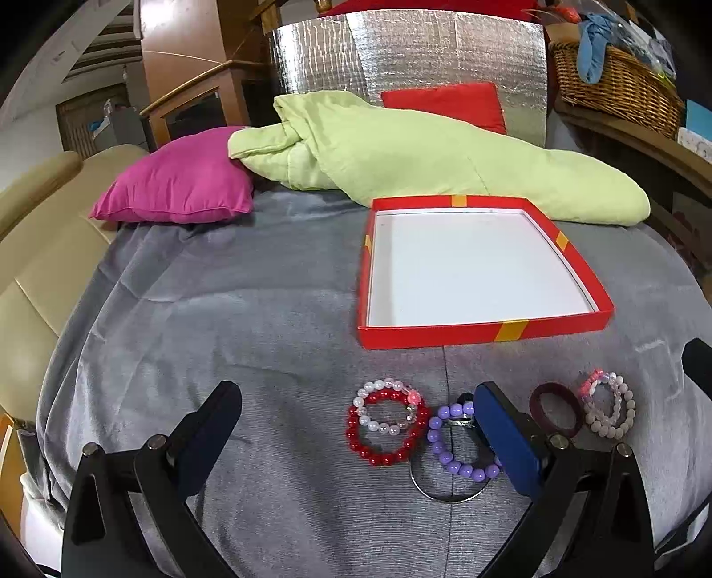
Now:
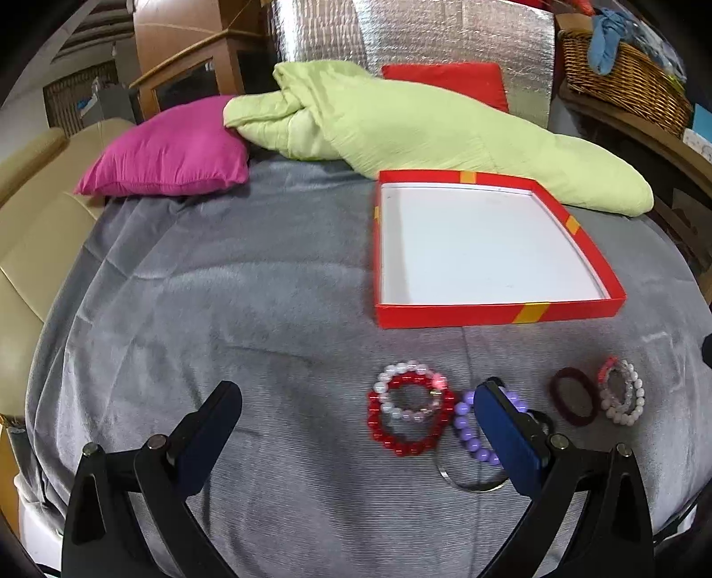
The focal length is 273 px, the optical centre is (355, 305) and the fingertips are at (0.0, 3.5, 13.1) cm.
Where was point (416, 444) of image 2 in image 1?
[391, 455]
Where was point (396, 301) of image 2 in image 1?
[379, 323]
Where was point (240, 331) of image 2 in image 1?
[239, 351]
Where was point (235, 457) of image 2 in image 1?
[228, 462]
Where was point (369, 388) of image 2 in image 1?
[349, 403]
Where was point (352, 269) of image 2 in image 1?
[343, 295]
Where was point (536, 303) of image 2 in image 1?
[516, 321]
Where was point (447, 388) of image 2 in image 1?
[422, 404]
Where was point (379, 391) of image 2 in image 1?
[357, 405]
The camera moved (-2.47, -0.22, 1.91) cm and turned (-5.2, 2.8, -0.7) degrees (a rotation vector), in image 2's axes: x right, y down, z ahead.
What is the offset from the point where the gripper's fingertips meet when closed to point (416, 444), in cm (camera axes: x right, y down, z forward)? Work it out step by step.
In image 1: (391, 455)
Lens distortion: too large to triangulate
Estimated depth ~ 15.5 cm
Right of the camera ~ 3.9 cm
Down from the camera ~ 8.9 cm
Offset = (right, down, depth) - fingertips = (3.9, 8.9, 15.5) - (0.0, 3.5, 13.1) = (3.9, 5.4, 2.4) cm
Would closing now pinch that exact spot? no
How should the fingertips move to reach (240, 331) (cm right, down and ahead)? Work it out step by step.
In image 1: (239, 351)
Lens distortion: too large to triangulate
Estimated depth ~ 23.8 cm
Right of the camera ~ -10.8 cm
Down from the camera ~ 2.5 cm
Offset = (right, down, depth) - fingertips = (-10.8, 2.5, 23.8) - (0.0, 3.5, 13.1) = (-10.8, -1.0, 10.7) cm
Would closing now pinch that exact spot? no
